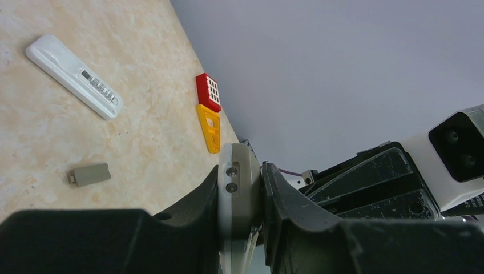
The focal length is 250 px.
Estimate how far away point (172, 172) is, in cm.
48.8
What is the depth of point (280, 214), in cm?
8.2
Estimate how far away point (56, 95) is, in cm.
32.2
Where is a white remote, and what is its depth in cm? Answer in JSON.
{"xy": [47, 52], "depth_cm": 30.9}
